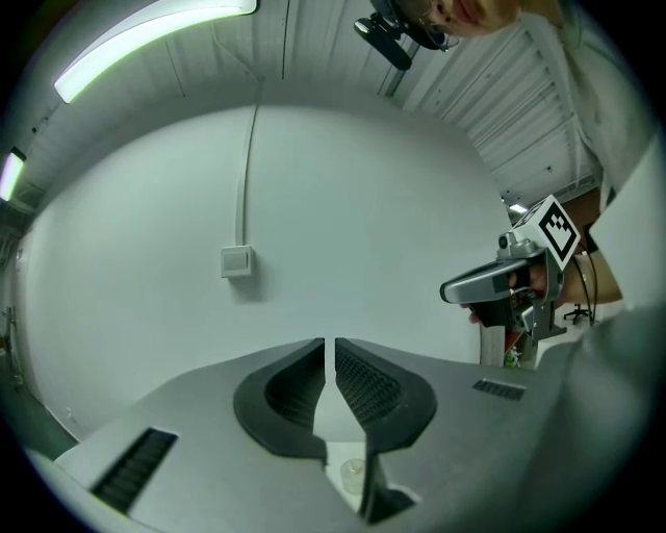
1. Please tell me the depth of the spot at column 354, row 334 as seen from the camera. Use cm.
45.9
2. Please tell me the depth of the switch plate seen at column 236, row 260 as seen from the camera. Use cm.
38.1
3. Please tell me the depth of the spot at column 246, row 240 as seen from the camera. Use cm.
43.7
